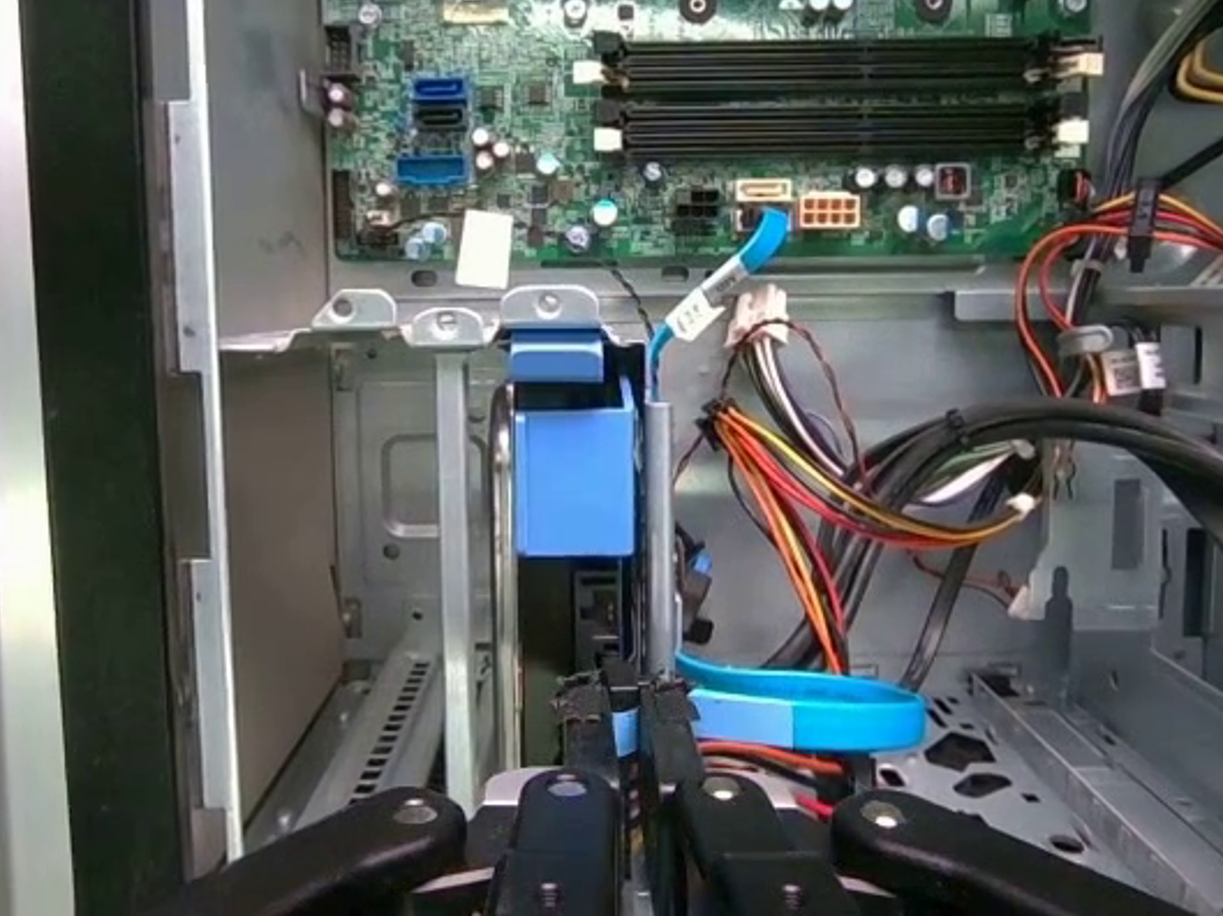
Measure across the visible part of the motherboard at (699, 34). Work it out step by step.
Real size ≈ 24.6 cm
Opposite edges: (324, 34), (1087, 34)
Size in the image = 1087 - 324 = 763 px
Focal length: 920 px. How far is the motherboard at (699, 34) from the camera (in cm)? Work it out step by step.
Distance = focal length * real size / size in the image = 920 * 24.6 / 763 = 29.7 cm
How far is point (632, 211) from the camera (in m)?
0.30
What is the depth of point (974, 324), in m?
0.31
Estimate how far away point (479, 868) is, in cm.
10.3
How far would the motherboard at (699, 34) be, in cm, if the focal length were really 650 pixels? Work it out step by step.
Distance = focal length * real size / size in the image = 650 * 24.6 / 763 = 21.0 cm
